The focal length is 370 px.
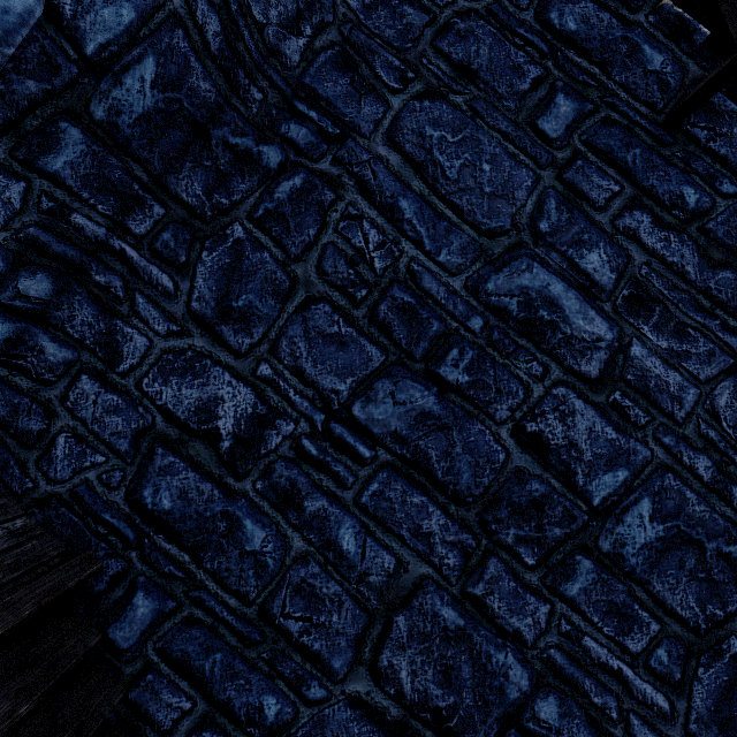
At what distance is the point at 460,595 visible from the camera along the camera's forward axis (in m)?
2.66

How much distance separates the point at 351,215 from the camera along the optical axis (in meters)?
2.78

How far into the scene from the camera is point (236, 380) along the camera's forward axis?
108 inches

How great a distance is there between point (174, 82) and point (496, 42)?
7.82ft

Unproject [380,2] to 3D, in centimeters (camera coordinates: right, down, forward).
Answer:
(9, -283, 285)

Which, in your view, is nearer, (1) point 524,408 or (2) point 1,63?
(2) point 1,63

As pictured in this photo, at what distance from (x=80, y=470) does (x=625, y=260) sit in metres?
4.33

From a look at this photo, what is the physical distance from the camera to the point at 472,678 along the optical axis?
2629mm

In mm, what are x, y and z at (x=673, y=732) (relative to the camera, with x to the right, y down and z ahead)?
(2154, 2577, 2605)

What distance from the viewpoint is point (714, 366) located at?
271 centimetres

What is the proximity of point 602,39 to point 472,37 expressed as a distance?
100 cm

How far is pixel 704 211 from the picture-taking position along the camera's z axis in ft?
9.08

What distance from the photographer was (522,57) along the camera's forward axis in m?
2.83

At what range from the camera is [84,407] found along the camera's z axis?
2730 millimetres

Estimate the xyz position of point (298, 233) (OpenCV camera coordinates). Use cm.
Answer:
(-53, -102, 278)

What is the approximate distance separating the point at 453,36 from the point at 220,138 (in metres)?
1.95

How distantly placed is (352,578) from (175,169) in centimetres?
325

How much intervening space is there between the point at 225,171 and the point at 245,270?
0.78 metres

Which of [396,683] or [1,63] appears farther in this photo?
[396,683]

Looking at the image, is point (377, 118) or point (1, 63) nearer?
point (1, 63)

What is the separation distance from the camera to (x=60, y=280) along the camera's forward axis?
8.57ft
